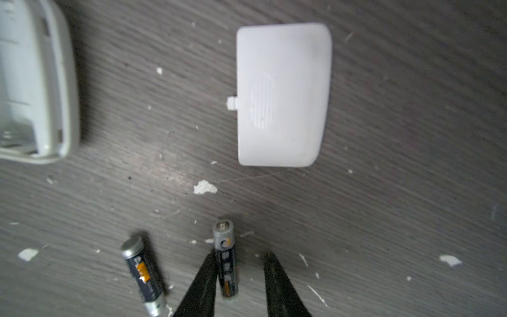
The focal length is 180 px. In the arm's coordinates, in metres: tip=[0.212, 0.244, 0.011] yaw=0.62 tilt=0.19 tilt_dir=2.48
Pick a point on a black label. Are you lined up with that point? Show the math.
Black label: at (141, 266)
Where the gripper would land: (240, 262)
Error right in the picture ≈ -0.048 m
Error up in the picture ≈ 0.003 m
Picture right, in the arm's axes = (cos(yaw), sin(yaw)) = (cos(0.62), sin(0.62)) = (0.814, 0.581)
Picture up, in the arm's axes = (-sin(yaw), cos(yaw)) = (-0.581, 0.814)
Move = error right × picture right + error up × picture up = -0.048 × (0.814, 0.581) + 0.003 × (-0.581, 0.814) = (-0.041, -0.025) m
Target = tip + move = (0.212, 0.244) + (-0.041, -0.025) = (0.171, 0.219) m
Distance to move = √((-0.041)² + (-0.025)²) = 0.048 m
Lined up (within 0.02 m)? 0.048 ≥ 0.02, so no
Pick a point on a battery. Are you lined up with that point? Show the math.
Battery: at (134, 252)
Where the gripper would land: (240, 262)
Error right in the picture ≈ -0.050 m
Error up in the picture ≈ 0.010 m
Picture right, in the arm's axes = (cos(yaw), sin(yaw)) = (cos(0.62), sin(0.62)) = (0.814, 0.581)
Picture up, in the arm's axes = (-sin(yaw), cos(yaw)) = (-0.581, 0.814)
Move = error right × picture right + error up × picture up = -0.050 × (0.814, 0.581) + 0.010 × (-0.581, 0.814) = (-0.047, -0.021) m
Target = tip + move = (0.212, 0.244) + (-0.047, -0.021) = (0.165, 0.223) m
Distance to move = √((-0.047)² + (-0.021)²) = 0.051 m
Lined up (within 0.02 m)? 0.051 ≥ 0.02, so no
